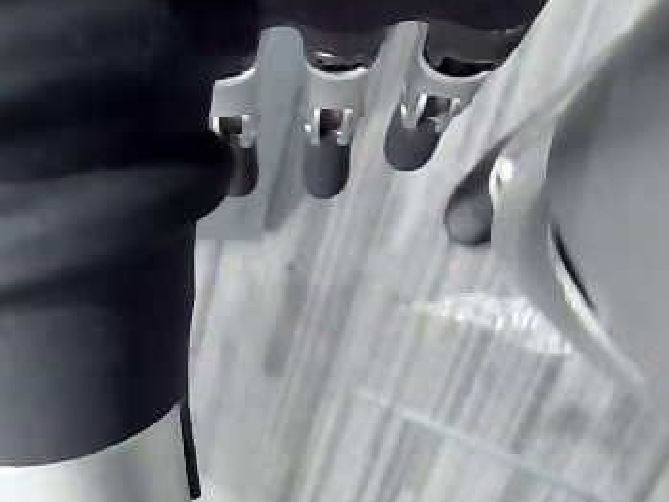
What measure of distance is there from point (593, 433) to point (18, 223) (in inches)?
25.80

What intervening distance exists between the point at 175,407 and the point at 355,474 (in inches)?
26.68

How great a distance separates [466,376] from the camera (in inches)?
25.47

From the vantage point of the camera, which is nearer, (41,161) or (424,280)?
(41,161)

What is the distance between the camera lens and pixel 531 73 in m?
0.617

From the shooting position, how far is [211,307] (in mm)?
747

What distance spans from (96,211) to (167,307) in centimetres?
1.5

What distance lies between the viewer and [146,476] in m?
0.062

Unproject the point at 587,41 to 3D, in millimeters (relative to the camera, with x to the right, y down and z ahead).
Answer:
(223, -185, 600)

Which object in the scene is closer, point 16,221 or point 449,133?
point 16,221

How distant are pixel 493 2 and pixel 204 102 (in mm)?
68

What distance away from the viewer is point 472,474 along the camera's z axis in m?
0.650

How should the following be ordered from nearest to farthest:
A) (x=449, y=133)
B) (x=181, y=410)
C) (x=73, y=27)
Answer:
(x=73, y=27)
(x=181, y=410)
(x=449, y=133)

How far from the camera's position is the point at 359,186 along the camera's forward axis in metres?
0.675

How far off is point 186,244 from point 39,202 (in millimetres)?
18

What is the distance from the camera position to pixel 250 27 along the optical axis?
68 millimetres

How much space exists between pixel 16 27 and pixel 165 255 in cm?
2.5

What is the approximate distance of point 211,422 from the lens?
2.492ft

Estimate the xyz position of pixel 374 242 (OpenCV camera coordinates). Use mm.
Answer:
(43, -7, 673)

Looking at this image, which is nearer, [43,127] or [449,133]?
[43,127]

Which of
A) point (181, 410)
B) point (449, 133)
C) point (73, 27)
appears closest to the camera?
point (73, 27)

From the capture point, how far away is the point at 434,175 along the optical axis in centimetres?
65.0

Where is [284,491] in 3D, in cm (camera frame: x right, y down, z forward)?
(-6.2, 31.7, 72.8)
